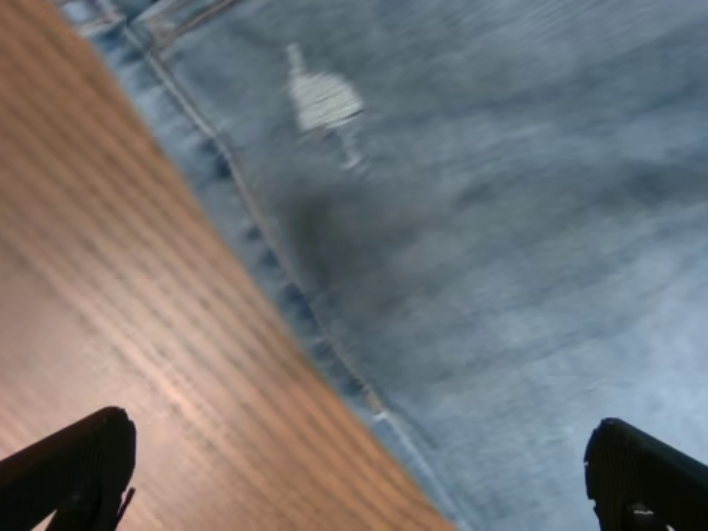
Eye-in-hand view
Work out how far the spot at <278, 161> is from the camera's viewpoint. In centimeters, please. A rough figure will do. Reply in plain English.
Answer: Close to 15 centimetres.
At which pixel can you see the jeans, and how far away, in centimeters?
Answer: <556, 221>, 16 centimetres
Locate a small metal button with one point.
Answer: The camera can't see the small metal button from here.
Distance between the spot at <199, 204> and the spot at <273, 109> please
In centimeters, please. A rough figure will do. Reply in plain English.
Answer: 4 centimetres
